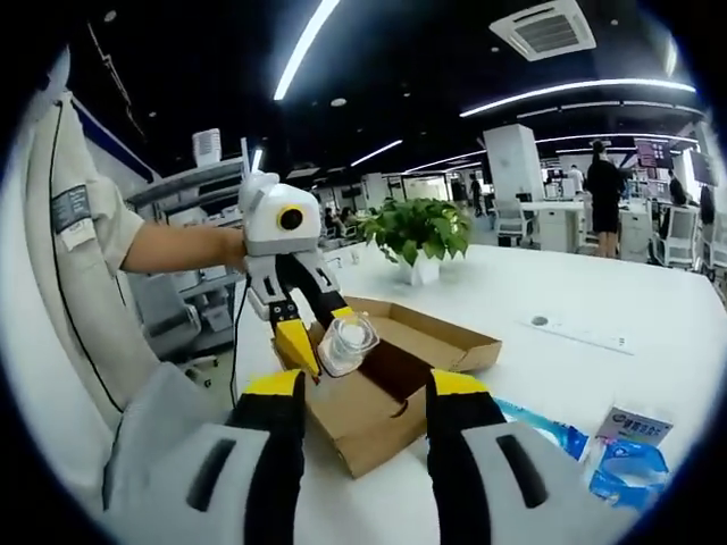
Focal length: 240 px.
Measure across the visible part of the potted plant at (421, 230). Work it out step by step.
Actual span ≈ 27.4 cm
Endpoints: (392, 260), (449, 203)
Apparent span = √((449 - 392)² + (260 - 203)²) = 81 px
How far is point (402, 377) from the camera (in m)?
0.33
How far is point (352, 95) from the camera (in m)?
2.68
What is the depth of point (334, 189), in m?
6.30
